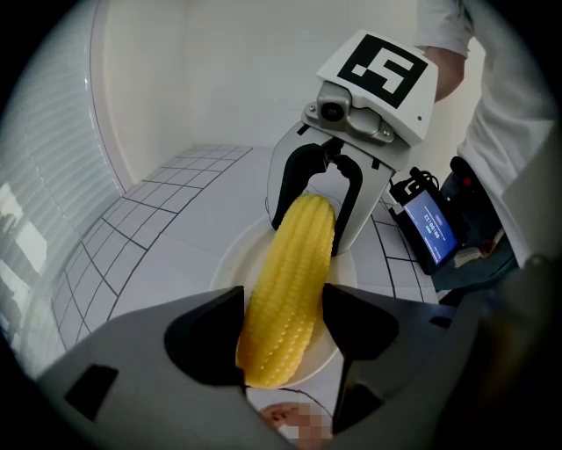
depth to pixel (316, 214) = 108 mm.
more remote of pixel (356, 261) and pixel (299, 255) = Pixel (356, 261).
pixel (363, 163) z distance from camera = 105 mm.
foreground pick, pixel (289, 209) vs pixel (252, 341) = Pixel (252, 341).
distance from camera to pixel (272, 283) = 77 mm.
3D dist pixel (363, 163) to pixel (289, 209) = 84 mm.
